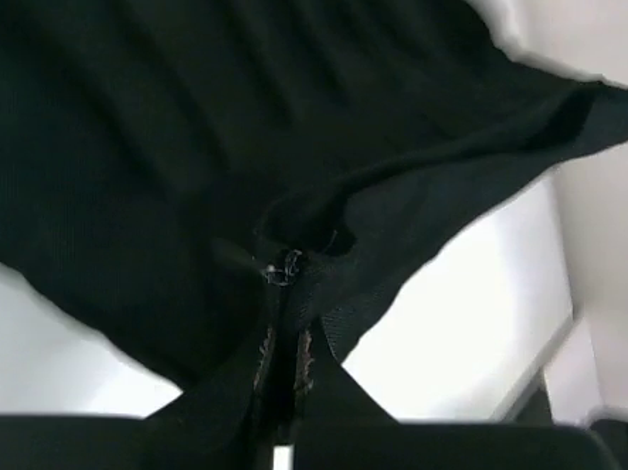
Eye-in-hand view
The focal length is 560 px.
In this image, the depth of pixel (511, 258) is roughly 26.5 inches.
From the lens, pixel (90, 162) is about 10.5 inches away.
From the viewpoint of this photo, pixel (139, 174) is 11.0 inches away.
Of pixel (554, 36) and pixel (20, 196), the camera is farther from pixel (554, 36).
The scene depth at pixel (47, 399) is 10.9 inches.
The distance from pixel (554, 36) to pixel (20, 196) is 28.6 inches.
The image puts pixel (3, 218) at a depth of 9.7 inches.
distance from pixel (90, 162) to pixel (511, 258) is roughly 21.2 inches
